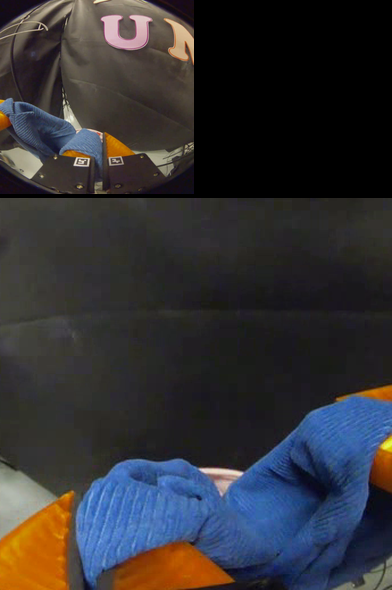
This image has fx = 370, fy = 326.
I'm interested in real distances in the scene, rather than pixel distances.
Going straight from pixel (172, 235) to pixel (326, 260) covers 9.5 inches.
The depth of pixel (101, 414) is 26.0 inches.
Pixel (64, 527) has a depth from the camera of 4.4 inches.
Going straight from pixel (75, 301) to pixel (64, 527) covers 18.6 inches.
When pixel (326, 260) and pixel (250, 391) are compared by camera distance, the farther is pixel (250, 391).
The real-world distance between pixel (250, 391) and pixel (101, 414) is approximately 10.9 inches.
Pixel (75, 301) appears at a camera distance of 20.1 inches.
